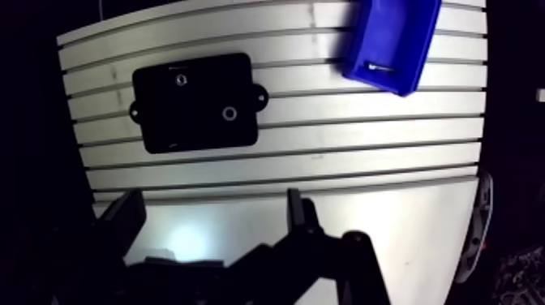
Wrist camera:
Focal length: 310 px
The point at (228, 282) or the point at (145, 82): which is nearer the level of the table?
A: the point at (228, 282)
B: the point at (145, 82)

B

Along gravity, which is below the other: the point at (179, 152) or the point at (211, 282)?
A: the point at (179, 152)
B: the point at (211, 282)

A

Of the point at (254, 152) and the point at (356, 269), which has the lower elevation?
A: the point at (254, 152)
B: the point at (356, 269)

A

